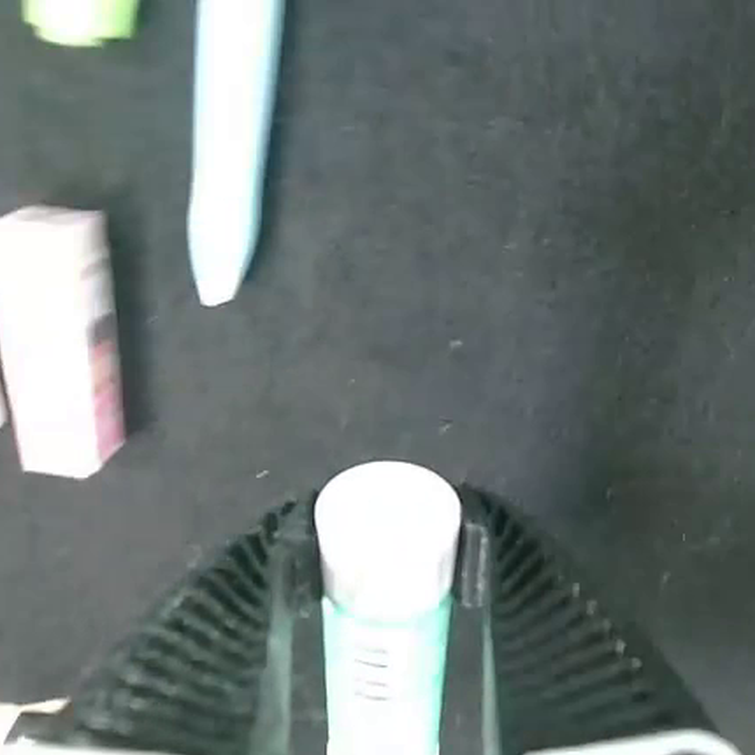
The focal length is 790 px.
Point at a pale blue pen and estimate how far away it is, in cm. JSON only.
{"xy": [237, 30], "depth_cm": 14.1}
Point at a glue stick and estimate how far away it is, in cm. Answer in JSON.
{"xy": [387, 517], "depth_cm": 12.0}
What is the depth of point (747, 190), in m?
0.158
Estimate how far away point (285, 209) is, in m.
0.166
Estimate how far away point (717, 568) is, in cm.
20.3
